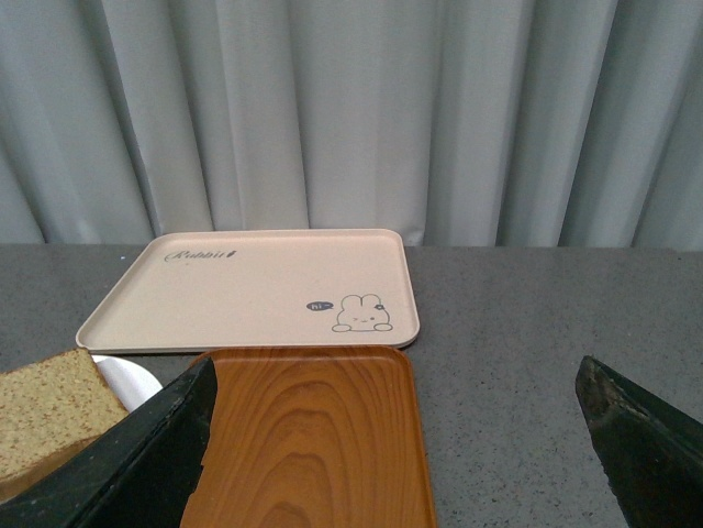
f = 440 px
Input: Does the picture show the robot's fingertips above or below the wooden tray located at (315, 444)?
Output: above
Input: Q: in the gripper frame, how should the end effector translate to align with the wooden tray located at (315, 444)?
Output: left: 0.039 metres, down: 0.238 metres
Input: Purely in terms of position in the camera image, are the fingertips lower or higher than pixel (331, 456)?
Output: higher
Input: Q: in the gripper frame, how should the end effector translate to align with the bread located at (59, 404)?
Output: left: 0.233 metres, down: 0.186 metres
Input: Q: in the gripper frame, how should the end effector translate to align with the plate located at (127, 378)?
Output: left: 0.211 metres, down: 0.213 metres
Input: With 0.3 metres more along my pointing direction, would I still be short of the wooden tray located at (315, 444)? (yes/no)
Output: no
